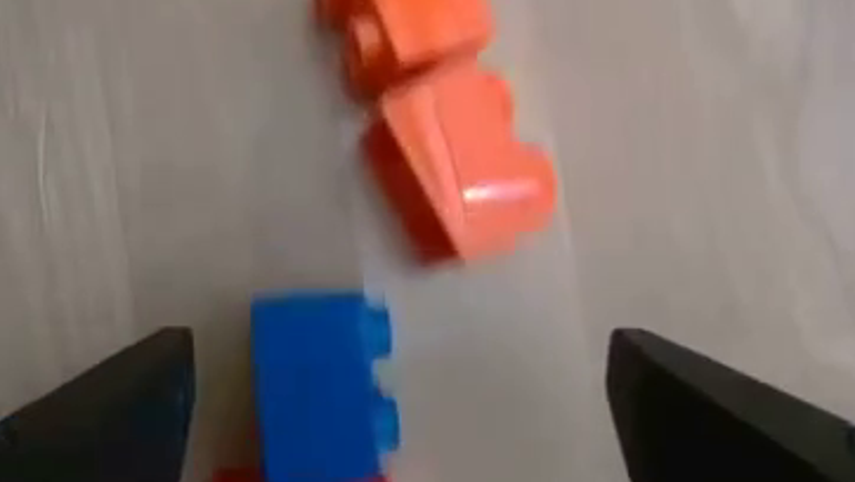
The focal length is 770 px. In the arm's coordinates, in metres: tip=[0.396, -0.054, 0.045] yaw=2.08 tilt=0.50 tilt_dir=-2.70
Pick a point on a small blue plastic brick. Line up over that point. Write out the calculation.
Small blue plastic brick: at (315, 383)
Spot straight below the gripper: (387, 352)
Gap right in the image: about -0.012 m
Gap up in the image: about -0.005 m
Image right, in the arm's axes = (cos(yaw), sin(yaw)) = (cos(2.08), sin(2.08)) = (-0.487, 0.873)
Image up, in the arm's axes = (-sin(yaw), cos(yaw)) = (-0.873, -0.487)
Move = gap right * image right + gap up * image up = -0.012 * (-0.487, 0.873) + (-0.005) * (-0.873, -0.487) = (0.010, -0.008) m
Target = tip + move = (0.396, -0.054) + (0.010, -0.008) = (0.406, -0.062) m
Distance to move = sqrt(0.010^2 + (-0.008)^2) = 0.013 m
Lined up already (within 0.02 m)? 0.013 < 0.02, so yes
